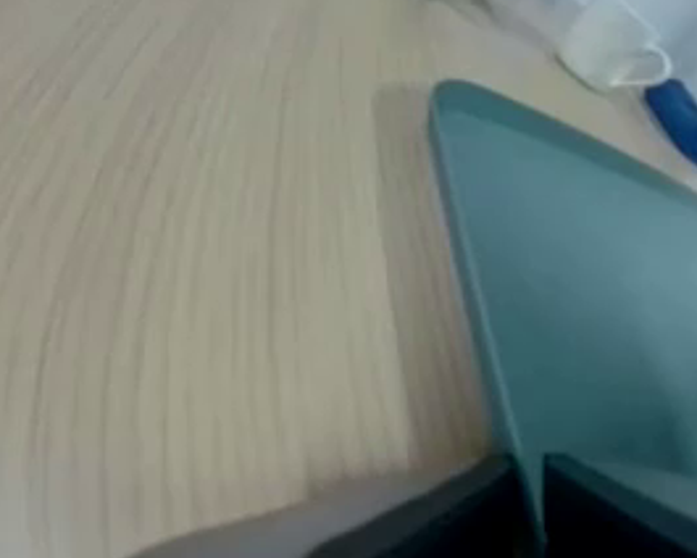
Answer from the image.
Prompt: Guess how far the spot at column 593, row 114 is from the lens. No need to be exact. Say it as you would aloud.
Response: Twenty-nine centimetres.

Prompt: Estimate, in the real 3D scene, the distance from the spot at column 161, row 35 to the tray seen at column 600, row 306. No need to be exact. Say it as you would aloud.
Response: Twenty-two centimetres.

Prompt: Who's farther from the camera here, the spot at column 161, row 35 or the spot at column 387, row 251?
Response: The spot at column 161, row 35.

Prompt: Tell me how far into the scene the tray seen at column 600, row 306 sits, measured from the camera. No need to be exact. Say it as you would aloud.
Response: Fifteen centimetres.

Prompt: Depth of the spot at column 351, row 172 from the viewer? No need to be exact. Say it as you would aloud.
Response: Fifteen centimetres.

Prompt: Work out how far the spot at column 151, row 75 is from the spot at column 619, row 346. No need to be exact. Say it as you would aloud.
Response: Twenty-two centimetres.

